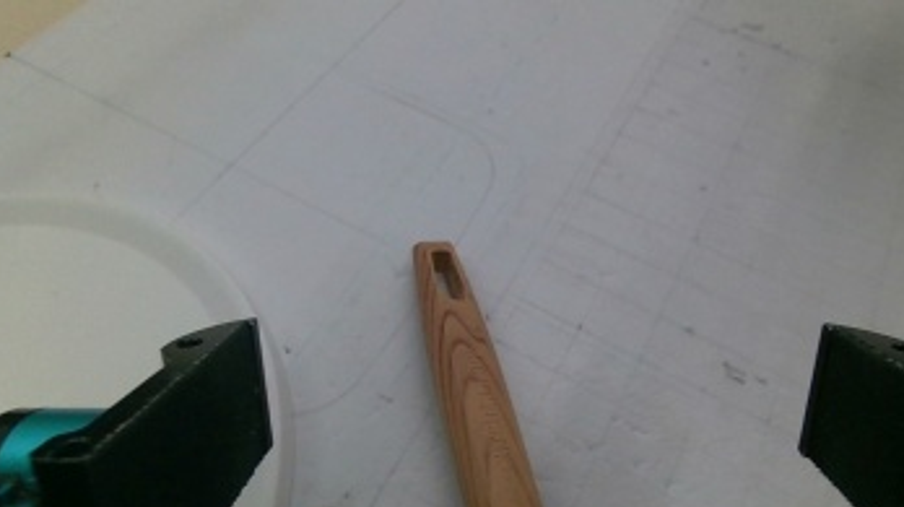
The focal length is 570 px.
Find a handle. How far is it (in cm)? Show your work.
Location: (481, 435)
Endpoints: (450, 442), (515, 424)
Size in the image = sqrt((515 - 450)**2 + (442 - 424)**2) = 67 px
Physical size ~ 2.0 cm
Distance = focal length * physical size / size in the image = 570 * 2.0 / 67 = 17.0 cm
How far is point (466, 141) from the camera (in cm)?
24.6
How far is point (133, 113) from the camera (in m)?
0.244
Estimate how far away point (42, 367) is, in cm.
17.7
